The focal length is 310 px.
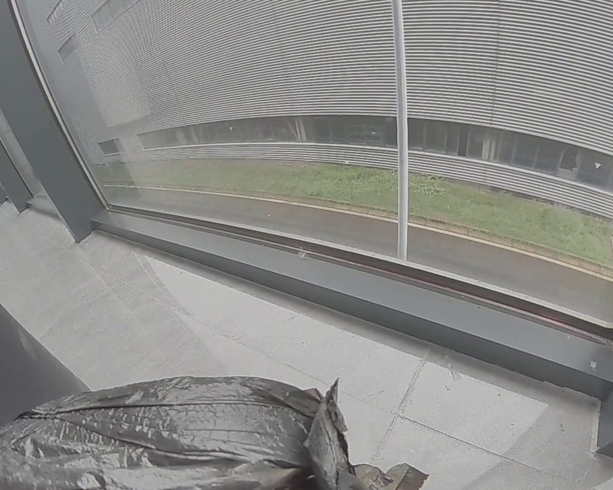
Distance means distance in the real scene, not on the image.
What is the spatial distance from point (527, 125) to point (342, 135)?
8.88 inches

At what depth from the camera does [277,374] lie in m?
0.41

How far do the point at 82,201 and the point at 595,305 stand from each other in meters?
1.32

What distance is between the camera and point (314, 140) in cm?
44.6

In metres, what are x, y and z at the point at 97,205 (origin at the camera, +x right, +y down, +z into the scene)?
(-0.720, -0.164, 0.997)

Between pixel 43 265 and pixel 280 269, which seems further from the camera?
pixel 43 265

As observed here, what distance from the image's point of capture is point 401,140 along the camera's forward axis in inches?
14.67

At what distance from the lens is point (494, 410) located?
0.986 ft

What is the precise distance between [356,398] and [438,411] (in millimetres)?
104

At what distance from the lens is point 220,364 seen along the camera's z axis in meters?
0.44

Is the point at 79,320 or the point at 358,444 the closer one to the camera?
the point at 358,444

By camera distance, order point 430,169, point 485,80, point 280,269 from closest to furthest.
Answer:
point 485,80 < point 430,169 < point 280,269

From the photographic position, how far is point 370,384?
36.8cm

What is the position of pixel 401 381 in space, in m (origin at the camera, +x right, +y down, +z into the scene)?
(0.123, 0.171, 0.361)

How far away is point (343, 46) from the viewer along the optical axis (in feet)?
1.14

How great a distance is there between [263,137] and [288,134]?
0.170 feet

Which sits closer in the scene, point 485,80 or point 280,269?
point 485,80

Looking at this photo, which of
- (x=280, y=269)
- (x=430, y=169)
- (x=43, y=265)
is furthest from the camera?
(x=43, y=265)

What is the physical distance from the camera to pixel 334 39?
1.142 ft

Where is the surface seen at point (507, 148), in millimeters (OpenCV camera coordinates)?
(211, -113, 300)

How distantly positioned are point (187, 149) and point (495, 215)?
557 mm

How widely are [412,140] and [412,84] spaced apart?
6.7 cm

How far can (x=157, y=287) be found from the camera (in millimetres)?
643
